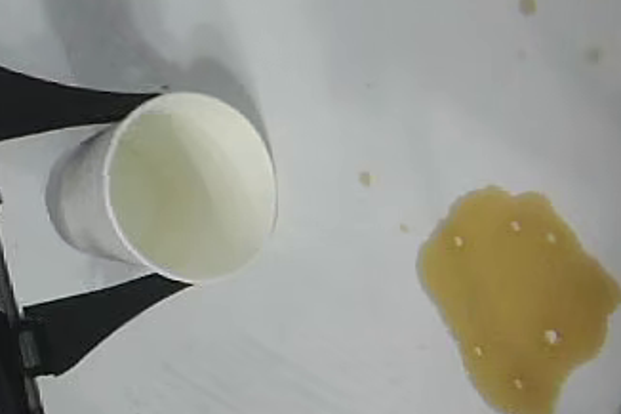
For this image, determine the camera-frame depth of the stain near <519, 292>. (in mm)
I'd estimate 303 millimeters.
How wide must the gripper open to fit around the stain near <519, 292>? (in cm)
The stain near <519, 292>: about 6.3 centimeters.
